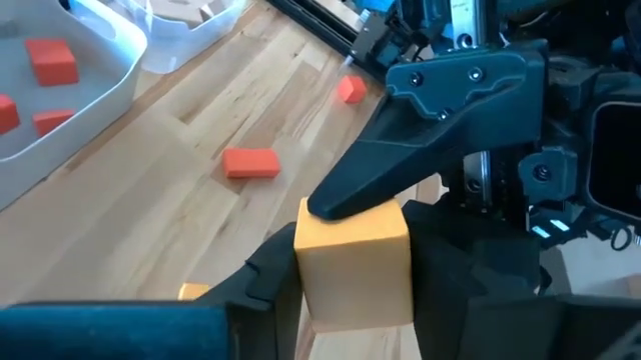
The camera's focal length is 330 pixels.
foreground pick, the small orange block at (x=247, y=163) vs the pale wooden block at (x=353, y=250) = pale wooden block
